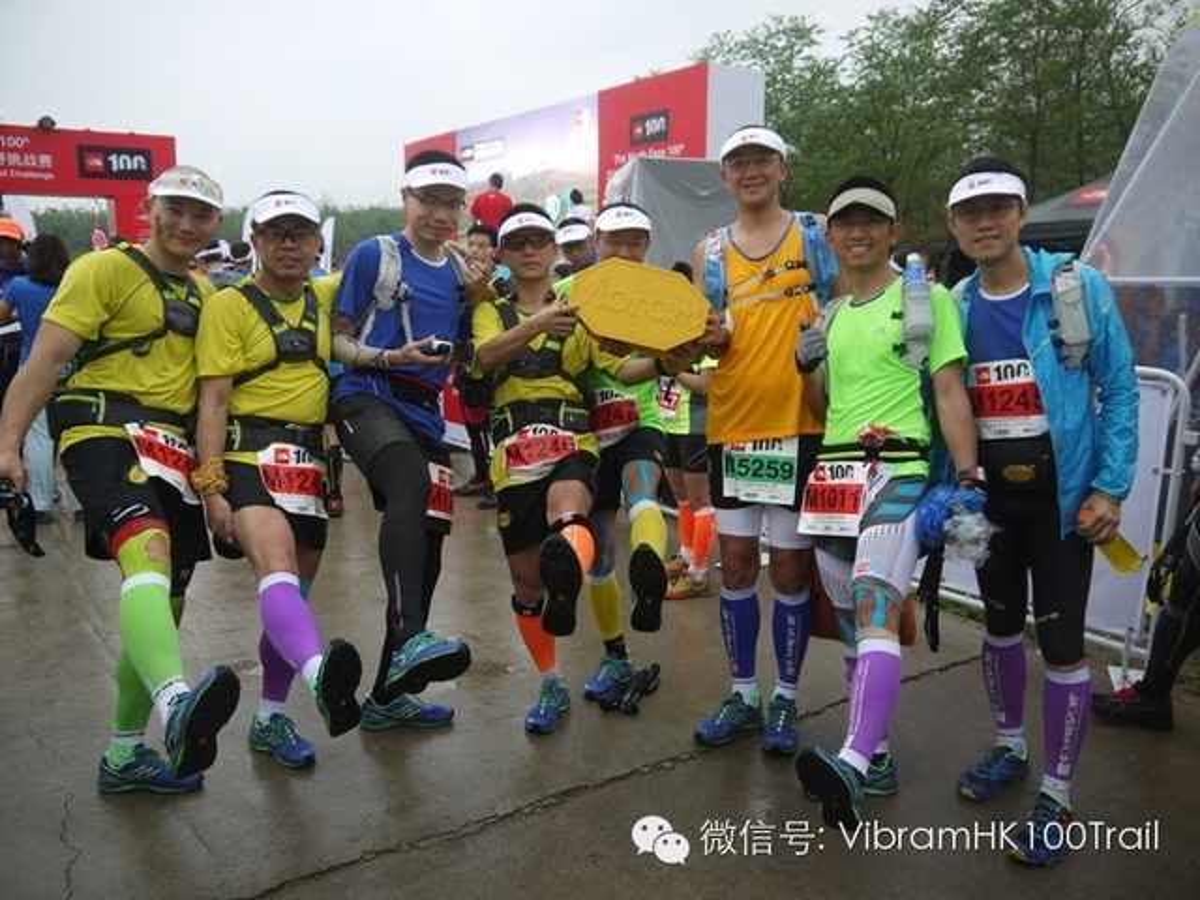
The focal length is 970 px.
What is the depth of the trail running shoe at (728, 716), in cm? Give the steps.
Edge pixels: (694, 736), (762, 706)
True size across the line of sight ≈ 24.2 cm
Size in pixels = √((762 − 694)² + (736 − 706)²) = 74 px
Depth = focal length × true size ÷ size in pixels = 970 × 24.2 ÷ 74 = 317.2 cm
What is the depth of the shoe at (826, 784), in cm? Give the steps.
Edge pixels: (803, 748), (857, 828)
True size across the line of sight ≈ 24.1 cm
Size in pixels = √((857 − 803)² + (828 − 748)²) = 97 px
Depth = focal length × true size ÷ size in pixels = 970 × 24.1 ÷ 97 = 241.0 cm
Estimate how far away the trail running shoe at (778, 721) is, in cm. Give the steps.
Edge pixels: (781, 694), (777, 756)
True size across the line of sight ≈ 20.0 cm
Size in pixels = √((781 − 777)² + (756 − 694)²) = 62 px
Depth = focal length × true size ÷ size in pixels = 970 × 20.0 ÷ 62 = 312.9 cm
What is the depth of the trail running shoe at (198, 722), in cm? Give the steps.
Edge pixels: (223, 666), (176, 779)
True size across the line of sight ≈ 26.2 cm
Size in pixels = √((223 − 176)² + (779 − 666)²) = 122 px
Depth = focal length × true size ÷ size in pixels = 970 × 26.2 ÷ 122 = 208.3 cm
